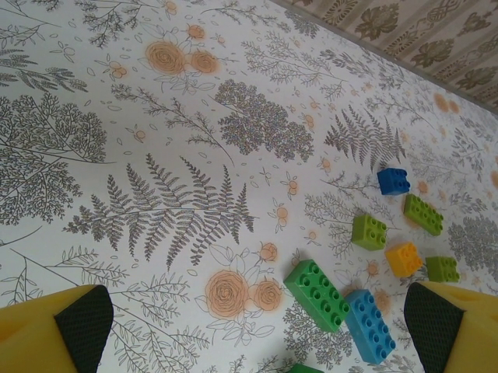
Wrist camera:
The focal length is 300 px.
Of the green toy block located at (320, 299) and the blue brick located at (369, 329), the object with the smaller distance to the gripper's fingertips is the green toy block.
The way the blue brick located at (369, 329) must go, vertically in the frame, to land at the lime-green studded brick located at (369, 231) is up.
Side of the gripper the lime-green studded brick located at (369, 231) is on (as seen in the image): right
